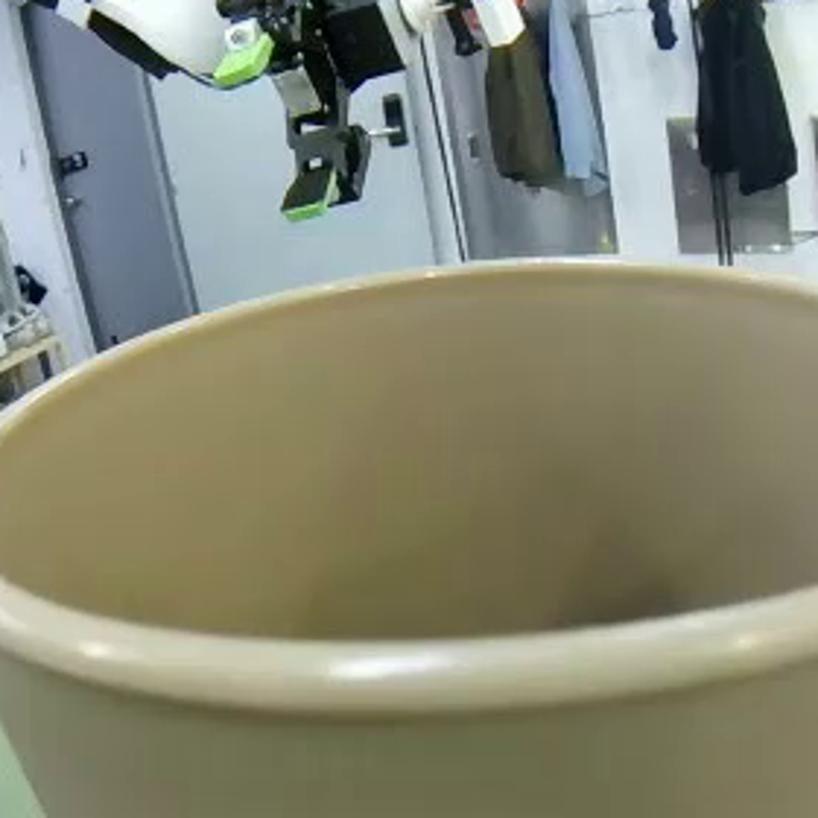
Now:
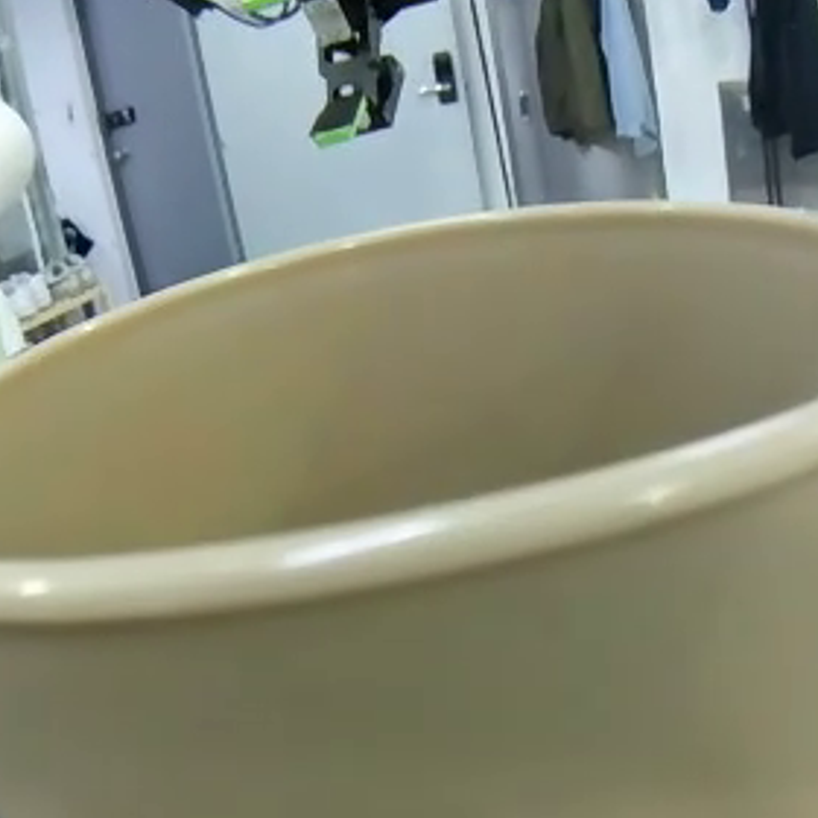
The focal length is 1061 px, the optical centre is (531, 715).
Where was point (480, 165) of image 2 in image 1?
[431, 208]
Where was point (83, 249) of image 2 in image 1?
[36, 297]
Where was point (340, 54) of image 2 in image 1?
[308, 125]
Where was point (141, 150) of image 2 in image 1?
[93, 196]
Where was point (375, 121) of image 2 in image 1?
[345, 194]
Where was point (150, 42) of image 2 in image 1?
[103, 86]
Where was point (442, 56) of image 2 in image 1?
[391, 99]
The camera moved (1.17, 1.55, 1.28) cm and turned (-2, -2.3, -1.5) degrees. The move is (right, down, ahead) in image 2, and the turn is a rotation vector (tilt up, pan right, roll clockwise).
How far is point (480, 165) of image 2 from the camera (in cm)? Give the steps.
In image 1: (431, 208)
Lens distortion: too large to triangulate
Depth ≈ 351.0 cm
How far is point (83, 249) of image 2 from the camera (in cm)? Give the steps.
In image 1: (36, 297)
Lens distortion: too large to triangulate
Depth ≈ 365.6 cm
